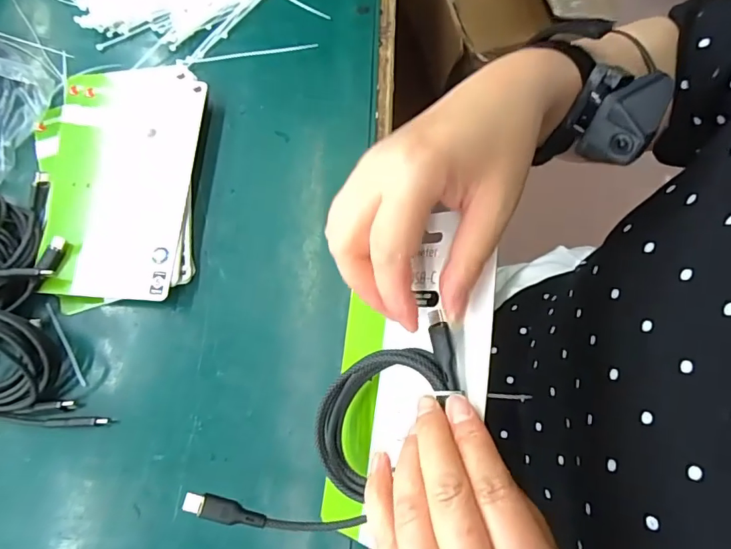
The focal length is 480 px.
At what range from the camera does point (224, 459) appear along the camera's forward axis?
320mm

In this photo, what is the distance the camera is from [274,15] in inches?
16.19

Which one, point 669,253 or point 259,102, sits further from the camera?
point 259,102

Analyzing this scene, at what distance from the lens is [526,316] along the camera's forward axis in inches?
16.46

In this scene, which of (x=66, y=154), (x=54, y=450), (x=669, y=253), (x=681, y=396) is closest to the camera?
(x=681, y=396)

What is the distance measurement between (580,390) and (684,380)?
7.2cm

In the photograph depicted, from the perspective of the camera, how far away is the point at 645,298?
0.24m

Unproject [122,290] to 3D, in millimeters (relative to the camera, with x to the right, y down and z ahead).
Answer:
(-171, 11, 337)

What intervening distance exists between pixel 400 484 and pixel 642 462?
11.6 cm

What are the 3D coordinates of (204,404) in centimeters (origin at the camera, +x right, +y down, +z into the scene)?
(-11.2, 9.0, 33.1)

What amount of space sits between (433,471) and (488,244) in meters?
0.10

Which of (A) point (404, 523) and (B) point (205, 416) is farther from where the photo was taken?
(B) point (205, 416)

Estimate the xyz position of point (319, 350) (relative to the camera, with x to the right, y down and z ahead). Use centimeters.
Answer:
(-3.3, 5.3, 33.8)

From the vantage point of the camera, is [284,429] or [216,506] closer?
[216,506]

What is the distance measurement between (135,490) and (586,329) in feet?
1.00

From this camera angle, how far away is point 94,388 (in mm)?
334

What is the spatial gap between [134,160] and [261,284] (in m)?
0.14

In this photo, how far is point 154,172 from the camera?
0.36 metres

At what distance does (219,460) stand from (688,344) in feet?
0.92

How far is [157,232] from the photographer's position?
0.35 meters

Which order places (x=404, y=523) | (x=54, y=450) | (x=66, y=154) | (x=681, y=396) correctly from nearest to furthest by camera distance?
(x=404, y=523) < (x=681, y=396) < (x=54, y=450) < (x=66, y=154)

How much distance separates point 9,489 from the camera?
0.32m

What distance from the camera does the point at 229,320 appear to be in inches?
13.58
